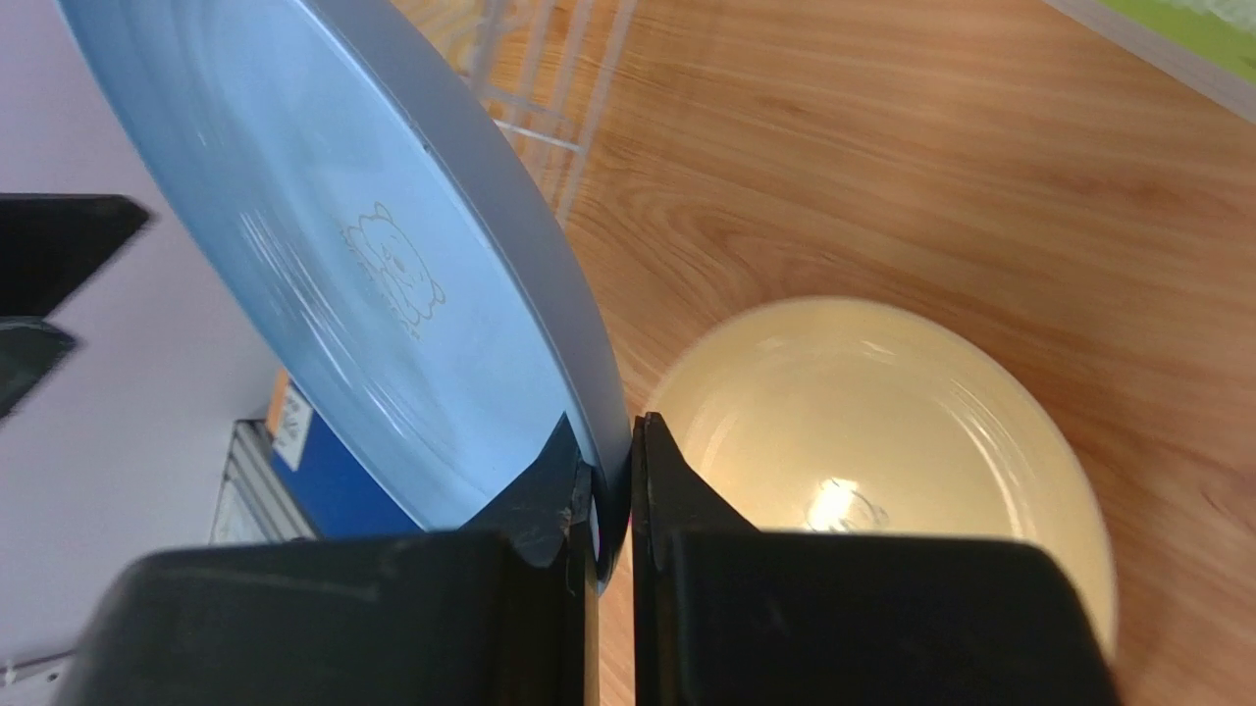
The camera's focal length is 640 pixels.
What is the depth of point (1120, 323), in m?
0.218
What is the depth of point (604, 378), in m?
0.107
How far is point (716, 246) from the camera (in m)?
0.326
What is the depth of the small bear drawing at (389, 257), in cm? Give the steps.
True span ≈ 3.2 cm
Opposite edges: (361, 216), (431, 318)
Span in the image = √((431 − 361)² + (318 − 216)²) = 124 px
Distance = focal length × true span ÷ span in the image = 640 × 3.2 ÷ 124 = 16.5 cm
